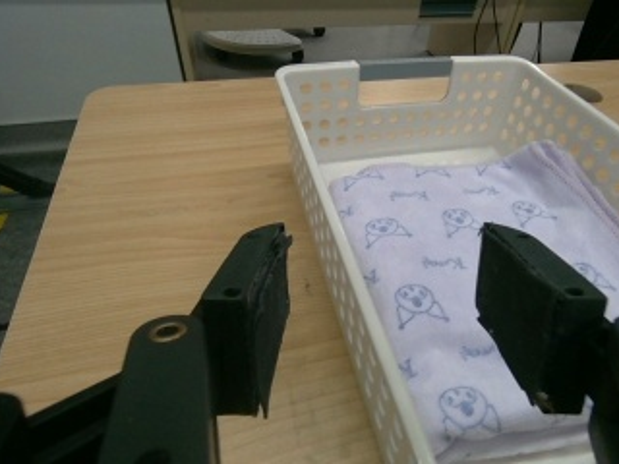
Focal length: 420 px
Estimate how far from the lens pixel [472, 113] is.
(A) 8 in
(B) 14 in
B
From where this photo was taken, how far away is pixel [49, 399]?
(A) 1 in
(B) 4 in
(C) 2 in
(D) 8 in
D
Where along the depth axis is pixel [206, 176], counting from the camera?
(A) 13 in
(B) 56 in
(C) 27 in
(D) 7 in
A
Please verify whether the lens is less than 3.9 in from pixel [351, 314].
(A) Yes
(B) No
B
Camera distance of pixel [97, 26]?
(A) 46 in
(B) 80 in
(C) 27 in
(D) 137 in
A
For this image, is the camera closer to pixel [513, 68] or not, when compared with pixel [244, 261]?
(A) No
(B) Yes
A
I need the actual distance from pixel [97, 26] to pixel [513, 68], not the on-screen one.
(A) 47 in
(B) 31 in
(C) 71 in
A
